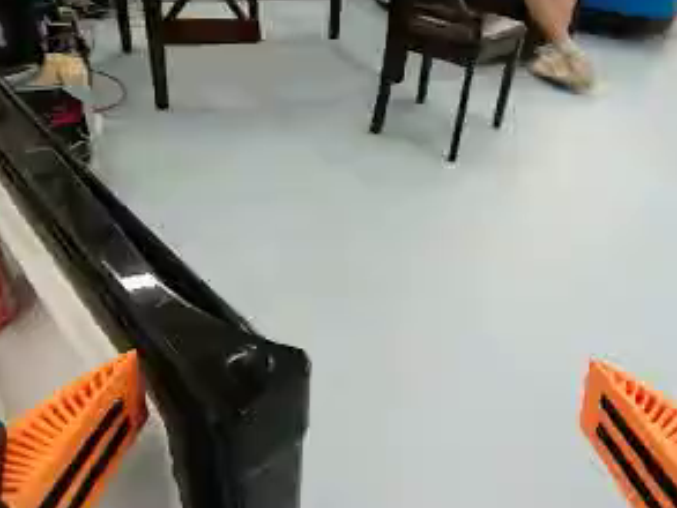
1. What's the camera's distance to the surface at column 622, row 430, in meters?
About 0.154 meters.
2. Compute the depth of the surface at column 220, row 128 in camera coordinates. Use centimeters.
About 213.4 centimeters.
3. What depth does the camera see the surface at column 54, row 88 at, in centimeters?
About 147.1 centimeters.
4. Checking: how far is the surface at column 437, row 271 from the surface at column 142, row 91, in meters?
About 1.563 meters.
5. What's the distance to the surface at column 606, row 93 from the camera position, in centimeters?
About 279.8 centimeters.
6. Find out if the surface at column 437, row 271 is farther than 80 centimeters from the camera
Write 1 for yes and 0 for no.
1
